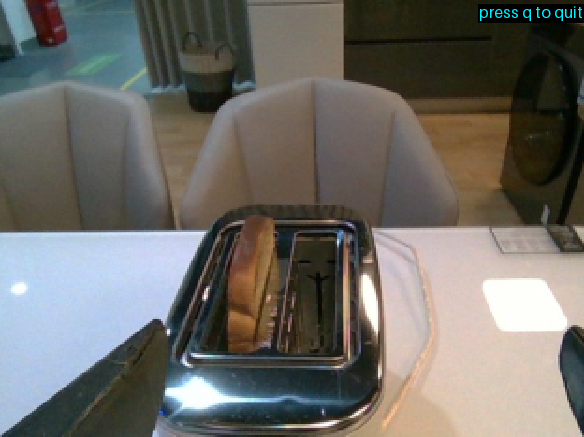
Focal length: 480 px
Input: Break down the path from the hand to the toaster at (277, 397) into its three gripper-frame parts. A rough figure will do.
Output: 36 mm left, 156 mm down and 121 mm forward to reach the toaster at (277, 397).
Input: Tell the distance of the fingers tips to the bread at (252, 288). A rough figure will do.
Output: That's about 235 mm.
